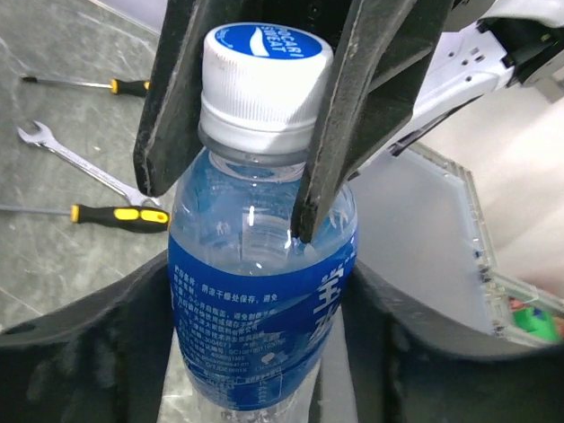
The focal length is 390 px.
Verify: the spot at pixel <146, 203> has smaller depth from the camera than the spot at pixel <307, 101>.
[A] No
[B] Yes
[A] No
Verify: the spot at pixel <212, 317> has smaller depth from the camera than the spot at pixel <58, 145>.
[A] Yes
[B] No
[A] Yes
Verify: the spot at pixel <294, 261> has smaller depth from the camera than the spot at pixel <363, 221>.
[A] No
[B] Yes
[B] Yes
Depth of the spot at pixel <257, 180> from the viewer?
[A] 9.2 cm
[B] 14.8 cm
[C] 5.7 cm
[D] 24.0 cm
[A] 9.2 cm
